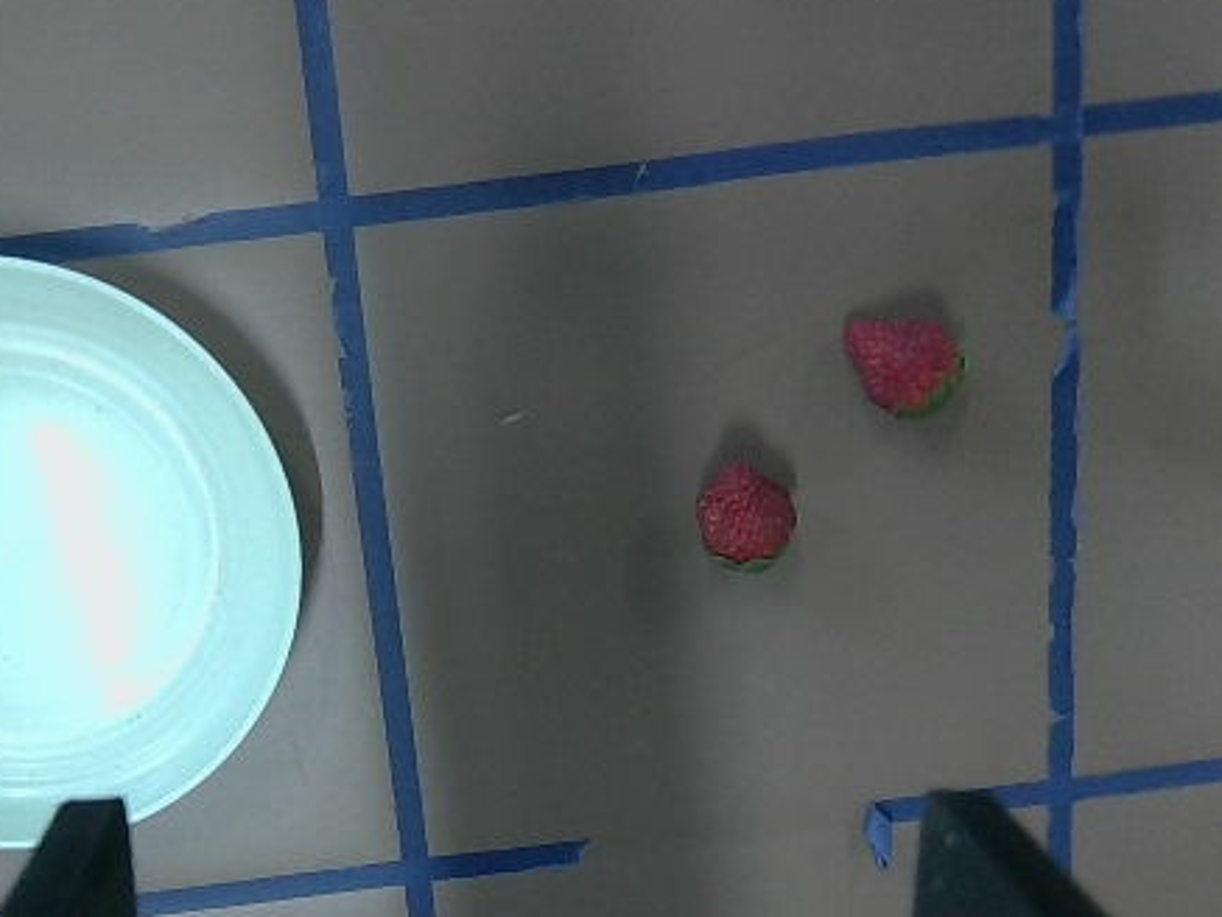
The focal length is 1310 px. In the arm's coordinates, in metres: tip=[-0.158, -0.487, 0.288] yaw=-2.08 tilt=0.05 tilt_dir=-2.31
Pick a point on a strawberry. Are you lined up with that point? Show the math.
Strawberry: at (913, 364)
Going straight down, the gripper lands at: (436, 441)
Offset right in the picture: about 0.151 m
Offset up in the picture: about 0.026 m
Picture right, in the arm's axes = (cos(yaw), sin(yaw)) = (cos(-2.08), sin(-2.08)) = (-0.487, -0.873)
Picture up, in the arm's axes = (-sin(yaw), cos(yaw)) = (0.873, -0.487)
Move = offset right * picture right + offset up * picture up = 0.151 * (-0.487, -0.873) + 0.026 * (0.873, -0.487) = (-0.051, -0.144) m
New position = tip + move = (-0.158, -0.487) + (-0.051, -0.144) = (-0.209, -0.631) m
Distance to move = sqrt((-0.051)^2 + (-0.144)^2) = 0.153 m
Lined up (within 0.02 m)? 0.153 >= 0.02, so no
